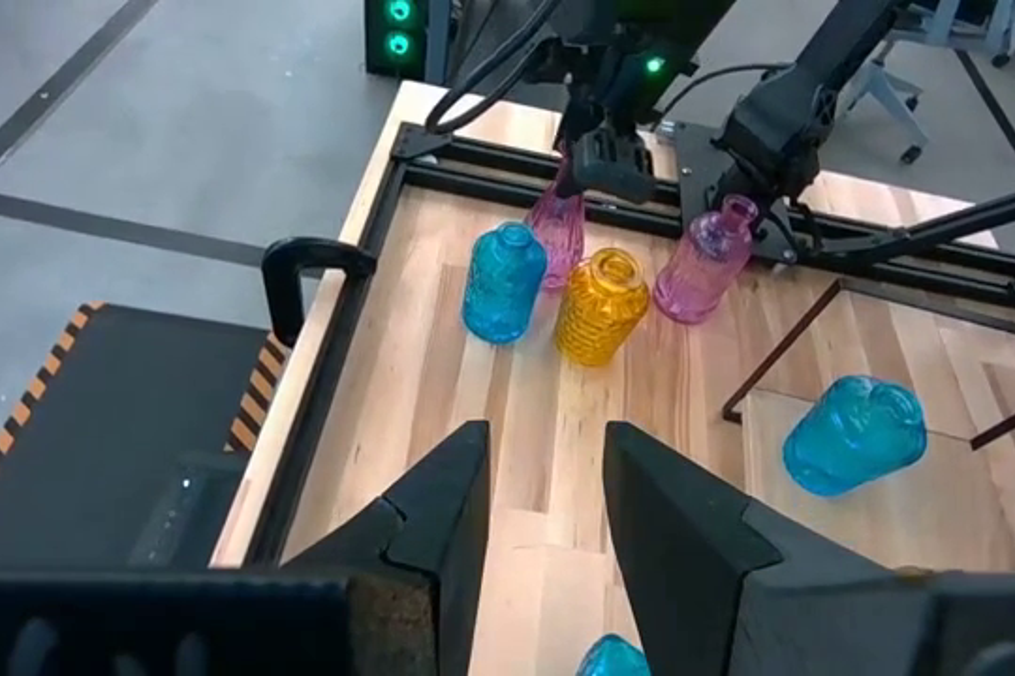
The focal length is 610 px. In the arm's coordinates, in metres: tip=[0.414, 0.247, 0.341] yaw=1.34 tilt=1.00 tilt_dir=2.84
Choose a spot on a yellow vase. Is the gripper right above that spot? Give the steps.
Yellow vase: pixel (606, 297)
Spot straight below the gripper: below the picture
Gap right in the picture ≈ 0.101 m
Gap up in the picture ≈ 0.272 m
Picture right, in the arm's axes = (cos(yaw), sin(yaw)) = (cos(1.34), sin(1.34)) = (0.229, 0.973)
Picture up, in the arm's axes = (-sin(yaw), cos(yaw)) = (-0.973, 0.229)
Move = gap right · picture right + gap up · picture up = 0.101 · (0.229, 0.973) + 0.272 · (-0.973, 0.229) = (-0.242, 0.161) m
New position = tip + move = (0.414, 0.247) + (-0.242, 0.161) = (0.172, 0.408) m
Distance to move = √((-0.242)² + 0.161²) = 0.291 m
Lined up (within 0.02 m)? 0.291 ≥ 0.02, so no
